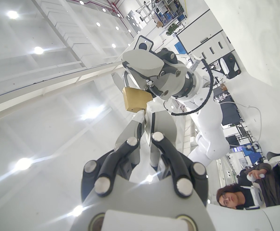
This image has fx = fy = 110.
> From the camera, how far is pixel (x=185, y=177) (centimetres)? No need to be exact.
7 cm
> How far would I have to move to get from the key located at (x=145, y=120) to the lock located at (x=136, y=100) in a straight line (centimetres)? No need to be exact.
5 cm
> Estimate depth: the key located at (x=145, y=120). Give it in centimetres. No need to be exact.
13 cm
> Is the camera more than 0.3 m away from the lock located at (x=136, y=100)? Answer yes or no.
no
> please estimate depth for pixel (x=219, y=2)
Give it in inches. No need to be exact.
12 in
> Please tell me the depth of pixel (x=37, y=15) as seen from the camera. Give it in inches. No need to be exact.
140 in
